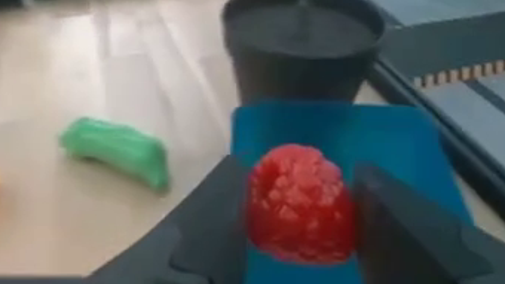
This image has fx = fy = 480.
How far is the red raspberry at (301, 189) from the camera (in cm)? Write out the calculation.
Physical size ~ 2.4 cm
Endpoints: (301, 146), (301, 262)
Apparent size = 262 - 146 = 116 px
Depth = focal length * physical size / apparent size = 480 * 2.4 / 116 = 9.9 cm
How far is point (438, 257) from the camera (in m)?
0.06
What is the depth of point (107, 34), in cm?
53.2
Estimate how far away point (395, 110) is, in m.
0.33
